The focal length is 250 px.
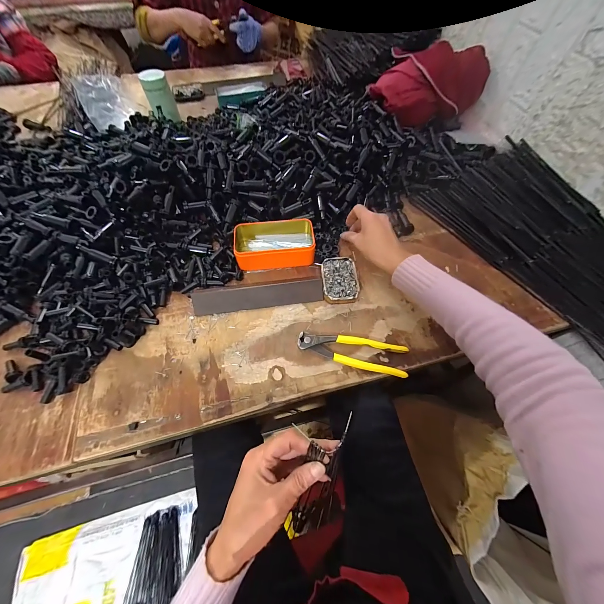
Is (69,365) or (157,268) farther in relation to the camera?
(157,268)

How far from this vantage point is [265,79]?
80.4cm

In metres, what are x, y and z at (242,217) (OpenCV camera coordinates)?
(-0.120, -0.172, 0.515)

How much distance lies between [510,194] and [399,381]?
776 mm

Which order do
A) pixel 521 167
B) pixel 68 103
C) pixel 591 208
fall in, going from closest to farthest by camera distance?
pixel 591 208, pixel 521 167, pixel 68 103

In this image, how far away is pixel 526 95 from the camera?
0.521 m

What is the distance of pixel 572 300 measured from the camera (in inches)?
16.35

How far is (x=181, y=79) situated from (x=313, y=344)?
0.974 m

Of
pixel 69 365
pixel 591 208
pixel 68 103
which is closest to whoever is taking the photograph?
pixel 69 365

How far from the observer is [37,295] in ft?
1.386

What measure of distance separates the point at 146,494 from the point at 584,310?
1.343 meters

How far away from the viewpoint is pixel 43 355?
36.9cm

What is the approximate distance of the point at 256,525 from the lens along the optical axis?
0.235m

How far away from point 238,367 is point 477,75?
802 mm

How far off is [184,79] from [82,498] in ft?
4.695

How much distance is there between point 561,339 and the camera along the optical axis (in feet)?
1.846

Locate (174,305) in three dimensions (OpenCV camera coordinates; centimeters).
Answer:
(-22.0, 0.6, 43.8)

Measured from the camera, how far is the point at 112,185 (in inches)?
18.85

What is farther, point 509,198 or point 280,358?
point 509,198

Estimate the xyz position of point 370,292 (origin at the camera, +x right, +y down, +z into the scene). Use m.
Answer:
(0.122, -0.017, 0.452)

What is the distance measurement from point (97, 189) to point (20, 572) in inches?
45.74

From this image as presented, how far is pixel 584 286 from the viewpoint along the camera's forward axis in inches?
16.37

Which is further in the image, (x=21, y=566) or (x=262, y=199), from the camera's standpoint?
(x=21, y=566)
